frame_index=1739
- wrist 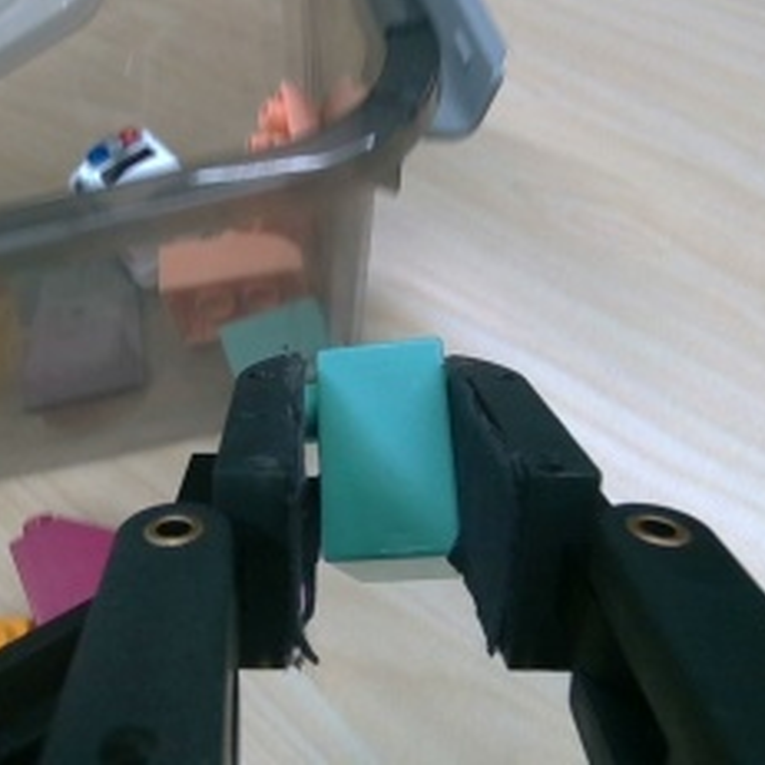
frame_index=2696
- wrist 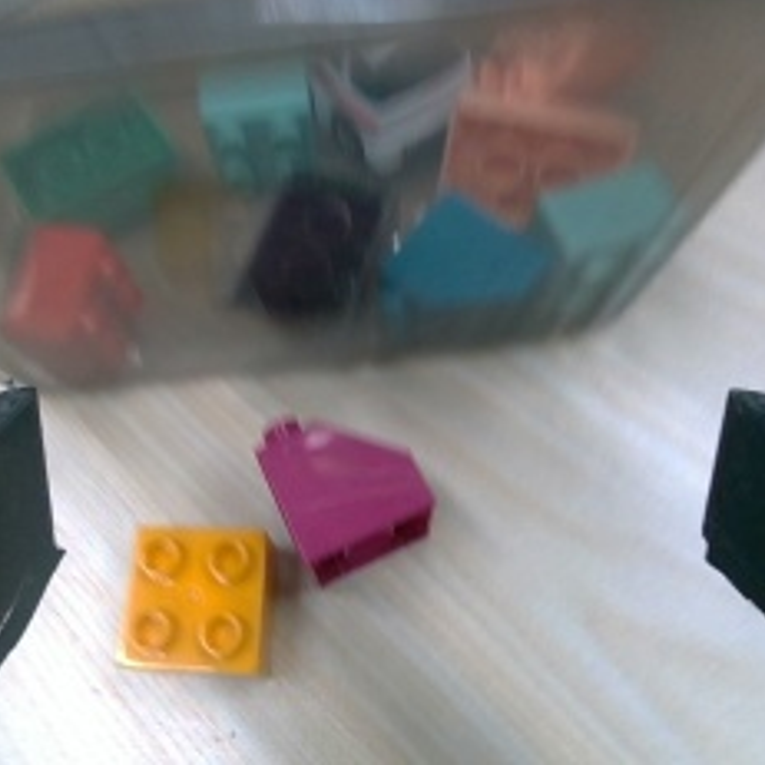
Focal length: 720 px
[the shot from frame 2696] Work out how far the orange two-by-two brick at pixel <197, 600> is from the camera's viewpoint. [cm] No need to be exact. 16 cm
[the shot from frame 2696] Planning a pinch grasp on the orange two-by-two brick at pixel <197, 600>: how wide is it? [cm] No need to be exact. 3 cm
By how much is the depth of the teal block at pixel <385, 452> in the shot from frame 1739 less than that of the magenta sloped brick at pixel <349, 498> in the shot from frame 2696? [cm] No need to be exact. 6 cm
